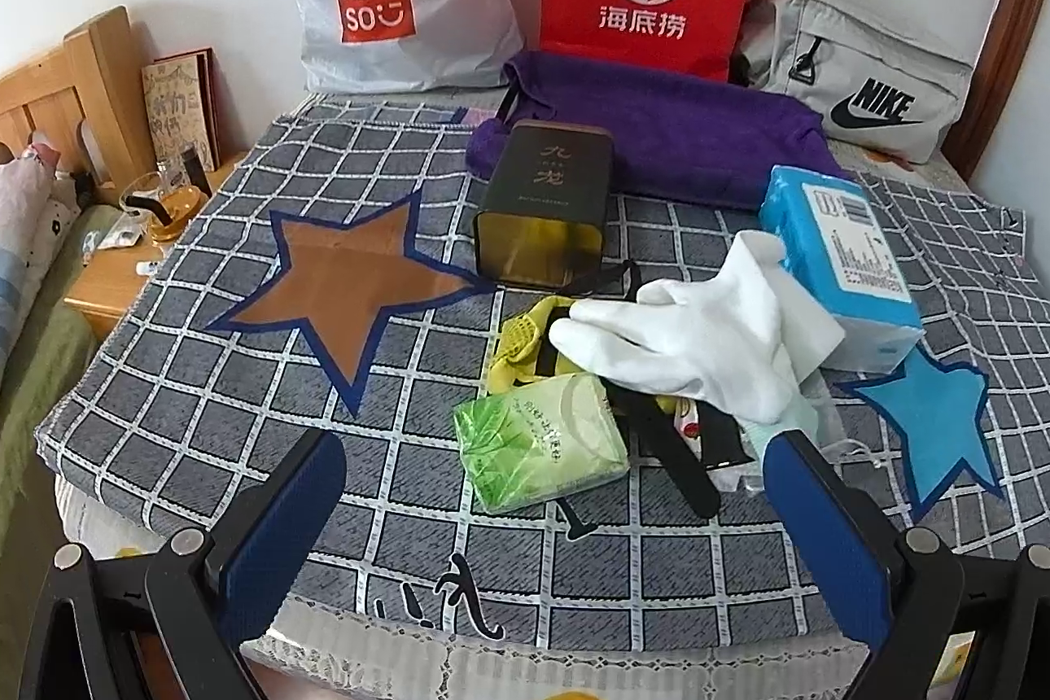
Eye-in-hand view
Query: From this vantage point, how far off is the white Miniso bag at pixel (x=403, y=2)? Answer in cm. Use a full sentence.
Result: The depth of the white Miniso bag at pixel (x=403, y=2) is 41.1 centimeters.
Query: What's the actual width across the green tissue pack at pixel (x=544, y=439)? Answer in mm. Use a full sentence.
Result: The real-world width of the green tissue pack at pixel (x=544, y=439) is close to 74 millimeters.
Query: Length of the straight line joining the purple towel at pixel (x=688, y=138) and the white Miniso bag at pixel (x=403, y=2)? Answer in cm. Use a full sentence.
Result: The purple towel at pixel (x=688, y=138) and the white Miniso bag at pixel (x=403, y=2) sit about 31.7 centimeters from each other.
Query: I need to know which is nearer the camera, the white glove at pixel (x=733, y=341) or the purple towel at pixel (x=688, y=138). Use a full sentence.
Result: Depth-wise, of the white glove at pixel (x=733, y=341) and the purple towel at pixel (x=688, y=138), the nearer is the white glove.
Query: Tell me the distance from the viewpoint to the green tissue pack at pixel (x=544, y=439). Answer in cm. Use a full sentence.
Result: The z-distance from the camera to the green tissue pack at pixel (x=544, y=439) is 22.5 centimeters.
